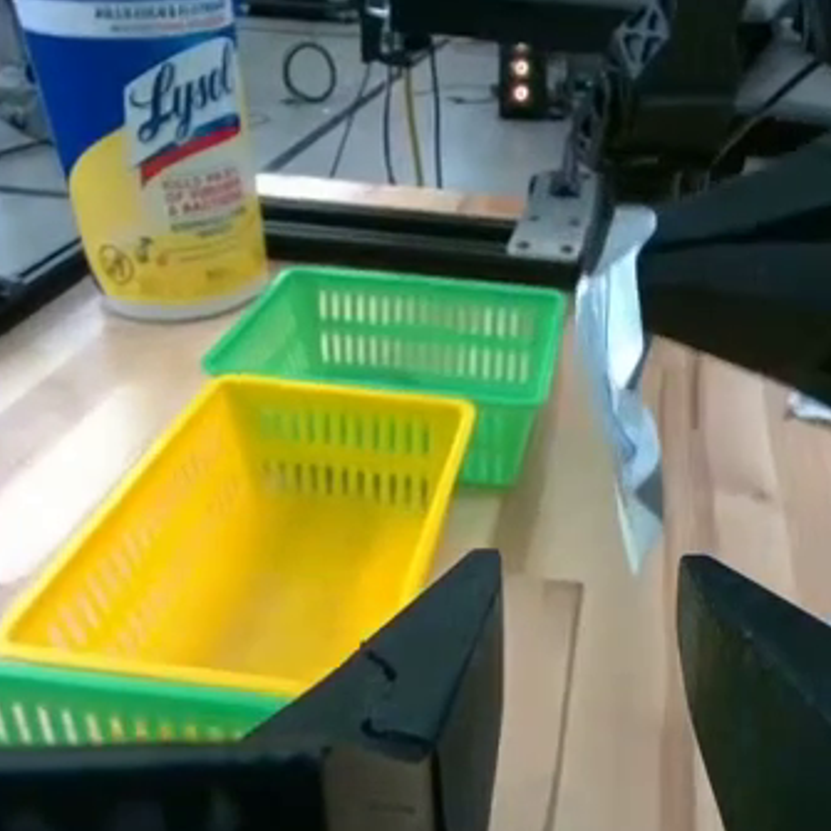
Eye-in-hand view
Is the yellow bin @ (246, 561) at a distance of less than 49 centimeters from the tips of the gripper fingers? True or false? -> true
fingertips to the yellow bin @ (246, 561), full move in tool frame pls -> left by 12.5 centimeters, down by 10.2 centimeters, forward by 19.6 centimeters
